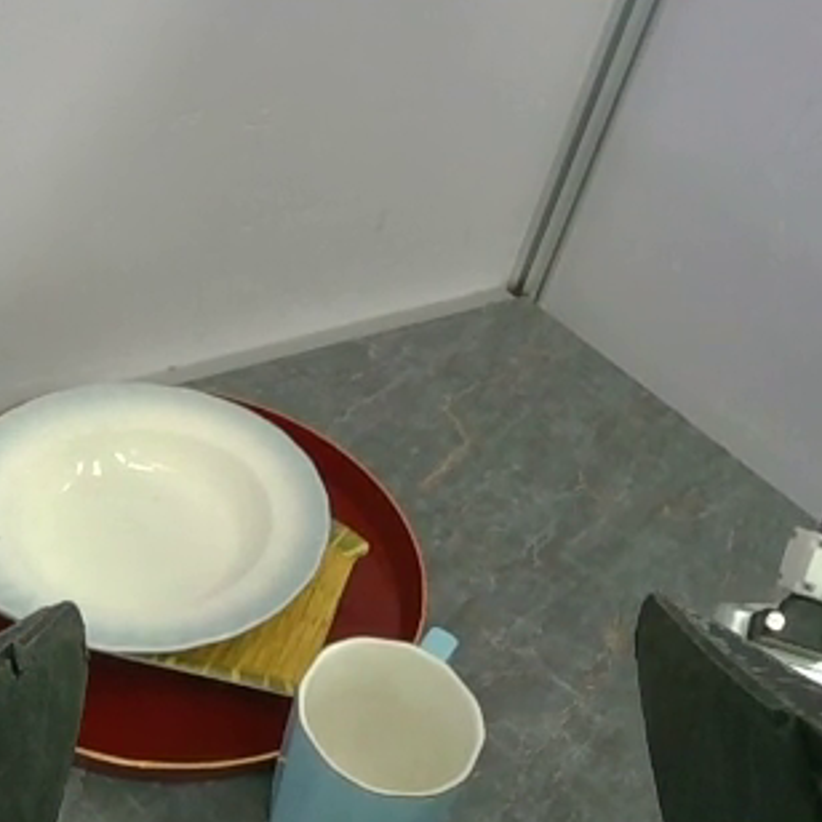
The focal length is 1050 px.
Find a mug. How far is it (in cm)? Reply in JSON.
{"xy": [385, 735], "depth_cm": 44.3}
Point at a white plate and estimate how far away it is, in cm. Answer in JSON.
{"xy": [158, 508], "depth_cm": 61.4}
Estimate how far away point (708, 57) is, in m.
0.843
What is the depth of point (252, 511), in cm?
60.8
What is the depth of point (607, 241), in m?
0.964
